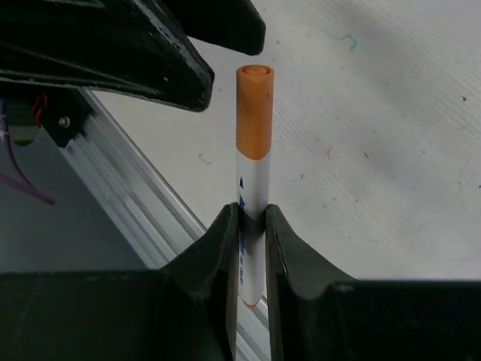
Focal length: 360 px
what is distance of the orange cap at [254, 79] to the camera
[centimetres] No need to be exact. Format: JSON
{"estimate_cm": 11}
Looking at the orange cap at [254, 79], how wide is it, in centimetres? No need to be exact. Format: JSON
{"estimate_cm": 1}
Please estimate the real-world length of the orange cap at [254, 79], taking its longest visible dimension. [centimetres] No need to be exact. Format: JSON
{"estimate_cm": 3}
